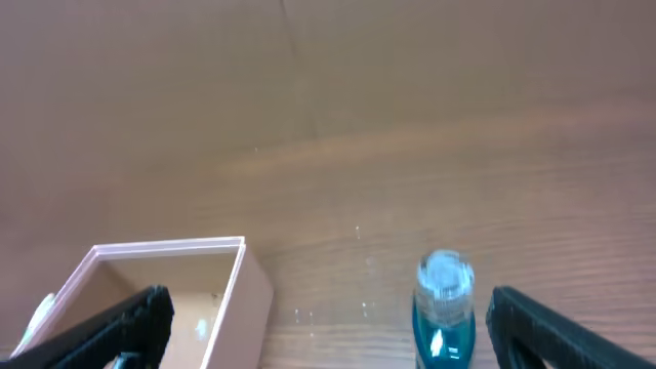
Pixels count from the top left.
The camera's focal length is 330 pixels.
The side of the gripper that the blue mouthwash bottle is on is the right.
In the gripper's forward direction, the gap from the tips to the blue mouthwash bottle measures 6.3 centimetres.
